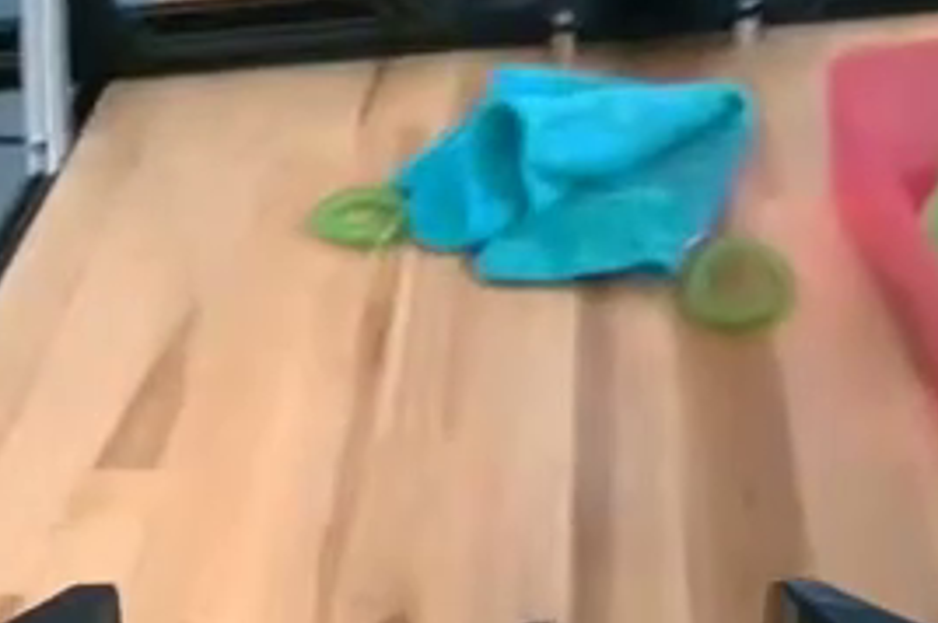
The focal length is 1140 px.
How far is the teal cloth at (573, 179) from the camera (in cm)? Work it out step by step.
Actual size ≈ 16.7 cm
Opposite edges: (408, 166), (729, 192)
Size in pixels = √((729 − 408)² + (192 − 166)²) = 322 px
Depth = focal length × actual size ÷ size in pixels = 1140 × 16.7 ÷ 322 = 59.1 cm
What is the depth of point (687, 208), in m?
0.55
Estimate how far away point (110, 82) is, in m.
0.78
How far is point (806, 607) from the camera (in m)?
0.10
